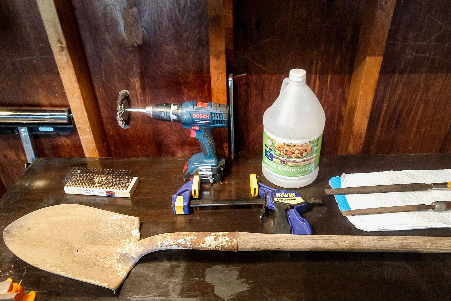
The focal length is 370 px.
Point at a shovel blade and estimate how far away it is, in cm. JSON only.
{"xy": [76, 243], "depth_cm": 78.0}
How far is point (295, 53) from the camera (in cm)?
99.8
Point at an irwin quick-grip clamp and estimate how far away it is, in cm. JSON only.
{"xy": [266, 199], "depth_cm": 85.9}
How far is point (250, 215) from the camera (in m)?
0.847
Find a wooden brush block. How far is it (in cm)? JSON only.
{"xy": [104, 191], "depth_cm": 90.6}
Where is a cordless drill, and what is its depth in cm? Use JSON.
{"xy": [196, 127], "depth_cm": 92.0}
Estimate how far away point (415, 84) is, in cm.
104.0
